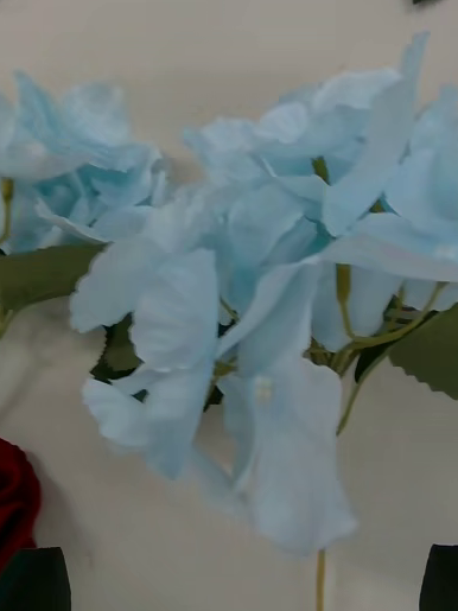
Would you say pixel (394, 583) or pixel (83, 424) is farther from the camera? pixel (83, 424)
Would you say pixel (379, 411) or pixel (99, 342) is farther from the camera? pixel (99, 342)
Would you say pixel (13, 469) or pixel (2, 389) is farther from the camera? pixel (2, 389)
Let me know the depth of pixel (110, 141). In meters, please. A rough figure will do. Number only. 0.21
